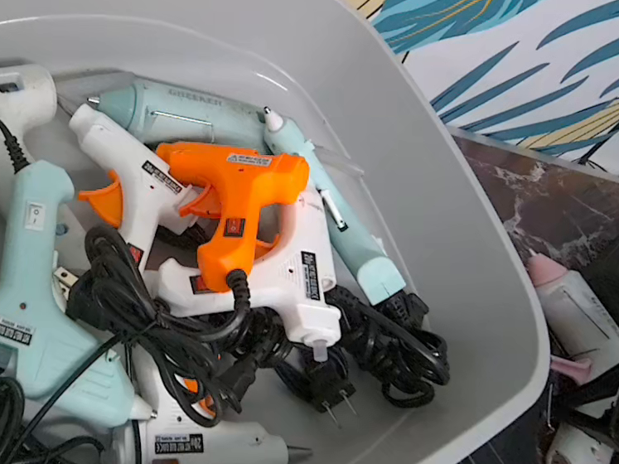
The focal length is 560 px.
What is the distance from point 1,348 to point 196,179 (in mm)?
163

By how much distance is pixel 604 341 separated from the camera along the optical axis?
0.569m

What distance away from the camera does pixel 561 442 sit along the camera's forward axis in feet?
1.672

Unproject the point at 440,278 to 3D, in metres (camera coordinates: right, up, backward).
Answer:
(0.089, -0.031, -0.478)

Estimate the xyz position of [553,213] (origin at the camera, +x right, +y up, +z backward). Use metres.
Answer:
(0.242, 0.023, -0.707)

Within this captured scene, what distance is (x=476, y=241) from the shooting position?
1.511 feet

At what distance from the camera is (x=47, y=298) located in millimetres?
260

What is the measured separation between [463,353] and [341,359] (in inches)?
3.56

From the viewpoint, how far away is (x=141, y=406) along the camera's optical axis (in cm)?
27.9

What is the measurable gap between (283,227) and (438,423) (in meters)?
0.136

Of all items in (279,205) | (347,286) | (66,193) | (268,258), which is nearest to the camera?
(66,193)

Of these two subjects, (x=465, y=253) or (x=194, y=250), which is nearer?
(x=194, y=250)

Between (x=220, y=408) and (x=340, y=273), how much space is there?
0.177m

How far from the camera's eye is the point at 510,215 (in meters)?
0.657

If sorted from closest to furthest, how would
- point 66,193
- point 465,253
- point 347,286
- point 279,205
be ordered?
point 66,193 → point 279,205 → point 347,286 → point 465,253

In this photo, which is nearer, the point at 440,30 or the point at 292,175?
the point at 292,175

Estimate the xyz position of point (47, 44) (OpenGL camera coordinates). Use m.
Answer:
(-0.178, 0.122, -0.346)

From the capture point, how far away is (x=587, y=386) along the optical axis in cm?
51.9

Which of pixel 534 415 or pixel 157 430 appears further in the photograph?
pixel 534 415

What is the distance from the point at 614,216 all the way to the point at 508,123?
0.519ft

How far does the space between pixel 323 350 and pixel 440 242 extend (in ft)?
0.578

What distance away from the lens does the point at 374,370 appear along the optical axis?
421mm

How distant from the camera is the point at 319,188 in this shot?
0.418 meters
